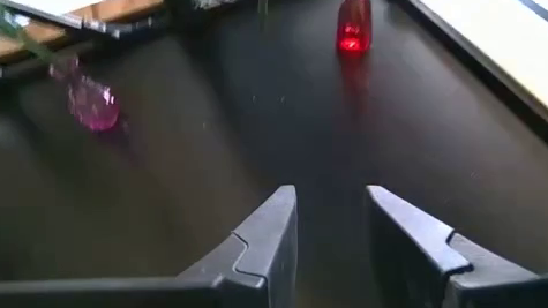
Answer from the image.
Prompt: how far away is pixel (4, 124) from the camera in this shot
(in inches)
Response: The depth is 24.3 in.

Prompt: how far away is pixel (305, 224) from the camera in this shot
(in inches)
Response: The depth is 17.6 in.

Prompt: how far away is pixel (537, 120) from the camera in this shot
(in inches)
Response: The depth is 18.5 in.

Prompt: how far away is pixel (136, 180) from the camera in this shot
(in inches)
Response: The depth is 20.4 in.

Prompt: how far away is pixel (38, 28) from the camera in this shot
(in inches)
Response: The depth is 28.4 in.

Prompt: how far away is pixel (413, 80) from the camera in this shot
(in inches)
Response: The depth is 21.6 in.

